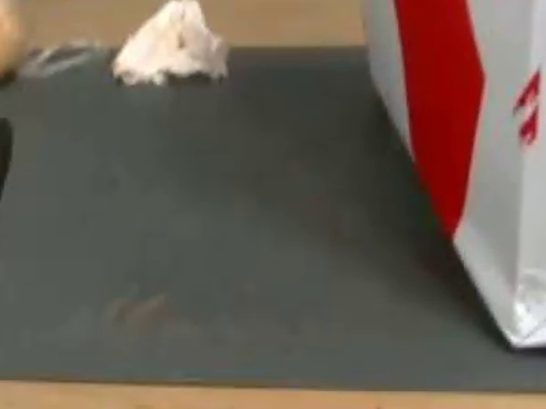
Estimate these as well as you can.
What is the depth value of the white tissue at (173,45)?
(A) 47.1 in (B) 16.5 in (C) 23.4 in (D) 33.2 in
C
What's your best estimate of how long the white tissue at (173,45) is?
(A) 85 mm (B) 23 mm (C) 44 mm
A
